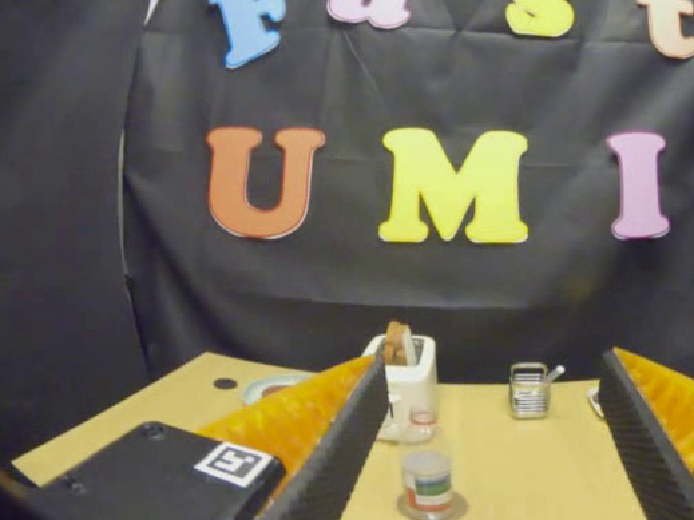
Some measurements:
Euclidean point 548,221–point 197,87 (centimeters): 102.8
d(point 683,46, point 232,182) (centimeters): 129.3
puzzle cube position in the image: no puzzle cube visible
